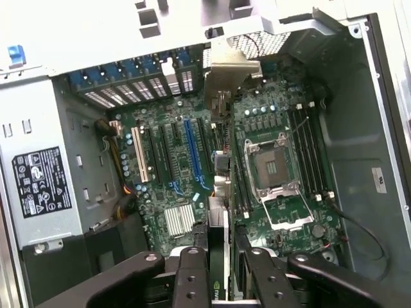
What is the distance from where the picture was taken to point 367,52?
10.09 inches

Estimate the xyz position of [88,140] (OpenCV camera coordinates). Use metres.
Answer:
(-0.146, -0.020, 0.316)

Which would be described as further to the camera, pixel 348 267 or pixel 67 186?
pixel 348 267

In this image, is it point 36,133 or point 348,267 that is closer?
point 36,133

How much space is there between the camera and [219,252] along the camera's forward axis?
5.28 inches

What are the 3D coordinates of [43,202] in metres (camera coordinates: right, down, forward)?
(-0.163, 0.045, 0.253)

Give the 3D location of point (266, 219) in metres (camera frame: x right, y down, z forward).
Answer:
(0.097, 0.099, 0.398)

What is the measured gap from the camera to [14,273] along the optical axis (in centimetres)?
24.9

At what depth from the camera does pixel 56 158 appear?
0.255 metres

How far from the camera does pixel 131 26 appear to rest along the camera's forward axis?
420 millimetres

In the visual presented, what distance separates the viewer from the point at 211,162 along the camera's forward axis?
0.397 meters

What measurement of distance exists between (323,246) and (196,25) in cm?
41.1

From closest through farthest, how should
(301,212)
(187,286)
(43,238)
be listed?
(187,286) < (43,238) < (301,212)

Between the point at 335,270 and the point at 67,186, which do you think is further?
the point at 67,186

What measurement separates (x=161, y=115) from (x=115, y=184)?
0.127 m

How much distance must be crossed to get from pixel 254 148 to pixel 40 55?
0.975ft

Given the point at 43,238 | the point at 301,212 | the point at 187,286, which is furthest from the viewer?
the point at 301,212

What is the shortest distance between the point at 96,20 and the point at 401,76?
0.442m

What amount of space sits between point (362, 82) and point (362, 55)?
0.029m

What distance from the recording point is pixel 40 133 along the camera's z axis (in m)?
0.255

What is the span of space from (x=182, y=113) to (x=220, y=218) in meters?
0.281

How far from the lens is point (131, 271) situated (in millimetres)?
89

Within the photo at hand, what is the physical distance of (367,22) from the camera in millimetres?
257
